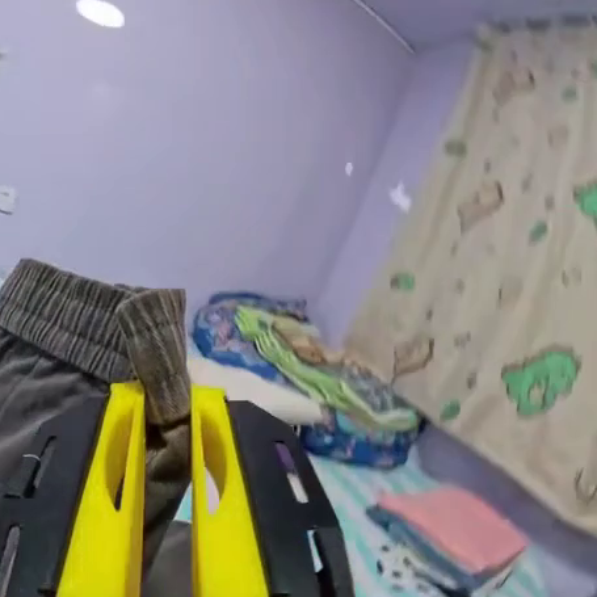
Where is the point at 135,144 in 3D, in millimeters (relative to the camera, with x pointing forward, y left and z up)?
(1719, 767, 827)

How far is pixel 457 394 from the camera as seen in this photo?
4.787 feet

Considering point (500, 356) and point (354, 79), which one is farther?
point (354, 79)

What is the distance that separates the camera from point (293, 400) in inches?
42.52

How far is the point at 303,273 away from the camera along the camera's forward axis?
243.1cm

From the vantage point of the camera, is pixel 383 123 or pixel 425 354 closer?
pixel 425 354

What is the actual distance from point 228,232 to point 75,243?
2.797 ft

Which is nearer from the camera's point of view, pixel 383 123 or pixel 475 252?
pixel 475 252

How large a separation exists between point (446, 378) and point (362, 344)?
1.838 ft

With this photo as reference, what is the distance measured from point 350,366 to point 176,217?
3.855ft

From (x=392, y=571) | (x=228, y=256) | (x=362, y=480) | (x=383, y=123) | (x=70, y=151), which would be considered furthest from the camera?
(x=383, y=123)

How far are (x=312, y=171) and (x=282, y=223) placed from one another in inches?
15.73

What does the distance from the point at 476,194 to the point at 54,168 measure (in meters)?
2.045

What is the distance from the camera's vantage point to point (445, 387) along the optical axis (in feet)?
4.982

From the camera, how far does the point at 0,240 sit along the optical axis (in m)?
1.400

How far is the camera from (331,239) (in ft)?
8.196

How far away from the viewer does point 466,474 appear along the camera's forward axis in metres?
1.336

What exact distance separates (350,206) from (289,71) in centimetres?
93.9

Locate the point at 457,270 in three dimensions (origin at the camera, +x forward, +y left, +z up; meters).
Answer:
(1.720, -0.746, 0.149)

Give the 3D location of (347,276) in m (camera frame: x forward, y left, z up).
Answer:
(2.375, -0.306, 0.142)

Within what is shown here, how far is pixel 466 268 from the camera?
1684 mm

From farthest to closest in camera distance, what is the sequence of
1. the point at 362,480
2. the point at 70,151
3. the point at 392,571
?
the point at 70,151, the point at 362,480, the point at 392,571

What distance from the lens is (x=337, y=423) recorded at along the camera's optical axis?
50.21 inches
